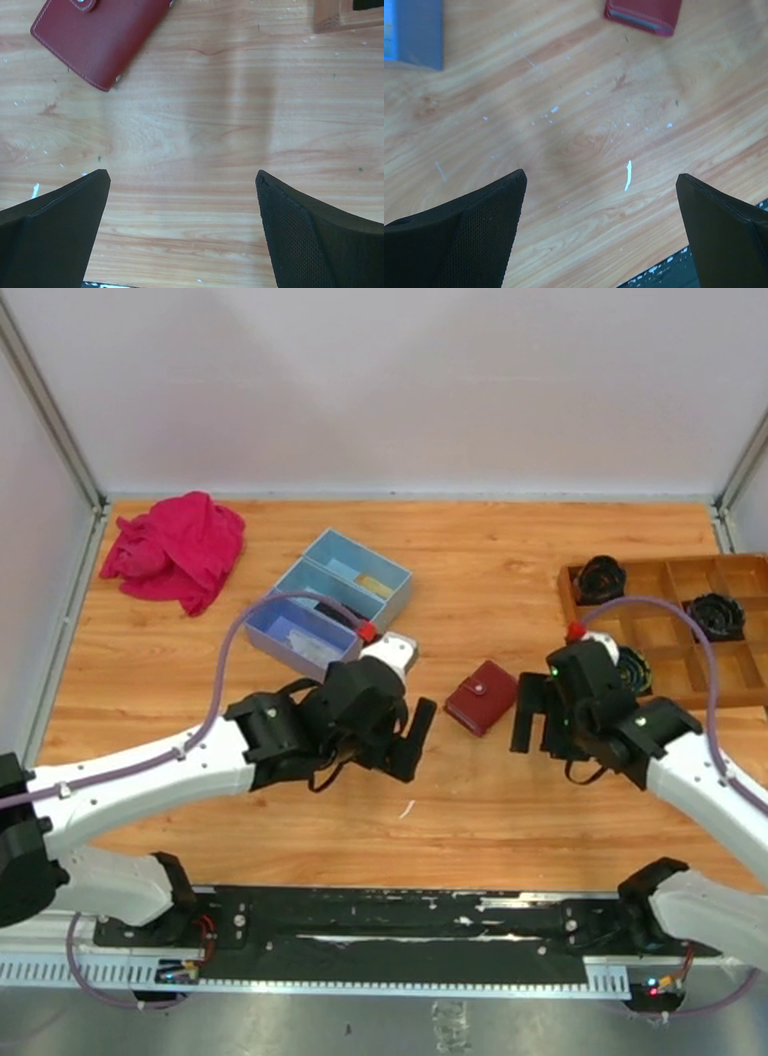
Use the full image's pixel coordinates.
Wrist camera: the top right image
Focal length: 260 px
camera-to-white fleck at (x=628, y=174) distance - 28 centimetres
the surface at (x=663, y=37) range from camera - 27 centimetres
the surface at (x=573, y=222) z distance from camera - 29 centimetres
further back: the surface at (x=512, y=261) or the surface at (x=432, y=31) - the surface at (x=512, y=261)
